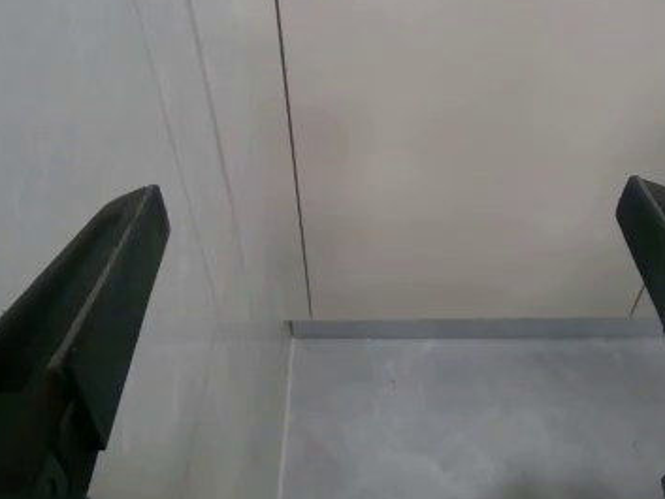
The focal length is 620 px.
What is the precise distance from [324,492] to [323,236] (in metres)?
0.309

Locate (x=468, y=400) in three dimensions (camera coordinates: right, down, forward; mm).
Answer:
(179, 197, 803)

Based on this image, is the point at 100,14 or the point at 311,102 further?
the point at 311,102

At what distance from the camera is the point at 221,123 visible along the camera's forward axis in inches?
15.62

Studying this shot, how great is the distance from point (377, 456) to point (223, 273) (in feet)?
1.431

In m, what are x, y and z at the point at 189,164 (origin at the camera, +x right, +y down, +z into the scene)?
(-0.074, -0.045, 0.320)

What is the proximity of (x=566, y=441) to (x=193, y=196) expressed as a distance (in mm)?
623

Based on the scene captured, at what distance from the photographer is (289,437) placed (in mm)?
773

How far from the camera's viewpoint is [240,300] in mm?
475

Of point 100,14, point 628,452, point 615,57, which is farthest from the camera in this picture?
point 628,452

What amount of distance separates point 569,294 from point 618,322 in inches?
6.39

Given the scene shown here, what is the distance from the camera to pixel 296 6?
47.3 cm

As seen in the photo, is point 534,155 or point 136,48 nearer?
point 136,48

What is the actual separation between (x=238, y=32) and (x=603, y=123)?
1.102 ft

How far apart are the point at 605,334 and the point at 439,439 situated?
0.292 m

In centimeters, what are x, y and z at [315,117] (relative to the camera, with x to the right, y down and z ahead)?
(-1.4, -11.9, 54.7)

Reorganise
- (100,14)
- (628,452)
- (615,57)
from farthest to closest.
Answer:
(628,452), (615,57), (100,14)

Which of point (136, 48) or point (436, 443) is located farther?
point (436, 443)

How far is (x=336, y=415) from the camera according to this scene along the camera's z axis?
2.607 feet

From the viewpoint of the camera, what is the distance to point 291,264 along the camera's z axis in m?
0.683

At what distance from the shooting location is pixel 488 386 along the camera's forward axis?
32.08 inches

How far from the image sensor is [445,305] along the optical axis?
29.19 inches

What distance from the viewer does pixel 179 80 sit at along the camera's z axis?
29.6cm
